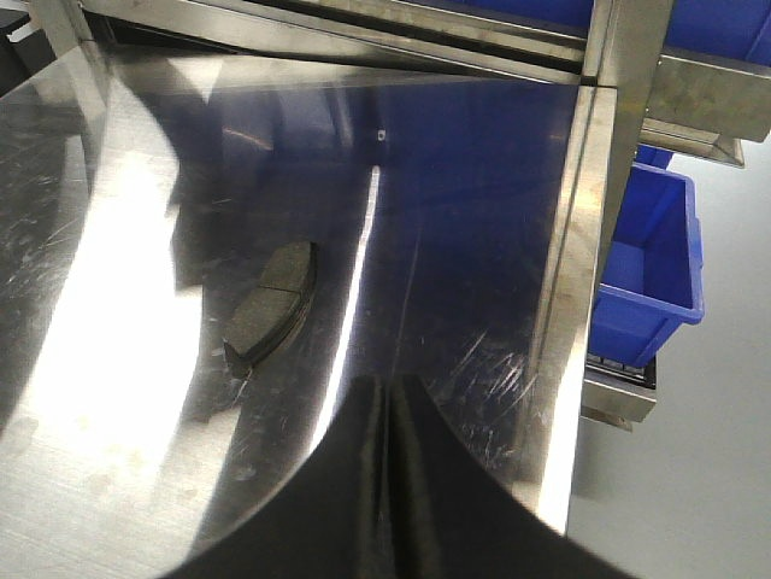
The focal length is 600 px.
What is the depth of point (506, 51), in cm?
63.2
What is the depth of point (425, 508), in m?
0.073
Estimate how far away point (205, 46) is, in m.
0.708
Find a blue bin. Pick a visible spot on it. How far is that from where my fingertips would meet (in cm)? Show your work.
Where the fingertips would meet: pixel (385, 420), depth ~ 12.0 cm
Blue bin: pixel (628, 325), depth ~ 99.3 cm
Ahead = object depth - fingertip depth = 99.3 - 12.0 = 87.3 cm
Right of the fingertips ~ 40.2 cm
Down from the fingertips ~ 5.9 cm
Total distance = sqrt(ahead**2 + right**2 + down**2) = sqrt(87.3**2 + 40.2**2 + 5.9**2) = 96.3 cm
